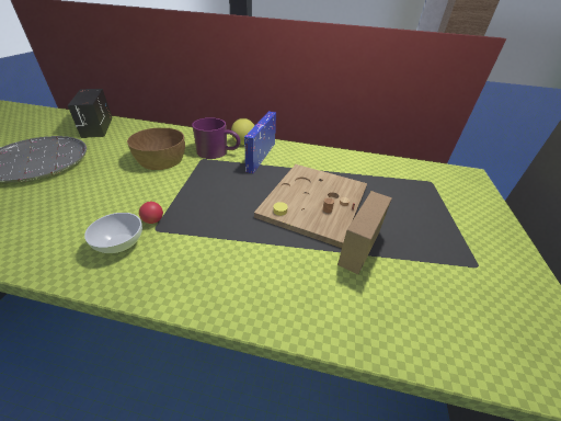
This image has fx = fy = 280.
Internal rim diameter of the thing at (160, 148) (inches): 4.7
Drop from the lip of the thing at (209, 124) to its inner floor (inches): 2.6
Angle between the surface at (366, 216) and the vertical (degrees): 90
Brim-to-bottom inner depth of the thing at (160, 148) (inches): 2.1
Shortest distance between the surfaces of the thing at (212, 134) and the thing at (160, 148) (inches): 0.9
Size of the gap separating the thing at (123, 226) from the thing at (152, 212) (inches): 0.4
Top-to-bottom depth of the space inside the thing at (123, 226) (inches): 1.2
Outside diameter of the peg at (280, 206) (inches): 1.1
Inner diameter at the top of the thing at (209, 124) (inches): 2.9
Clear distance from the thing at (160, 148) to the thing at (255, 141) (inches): 5.9
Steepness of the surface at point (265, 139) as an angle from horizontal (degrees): 90
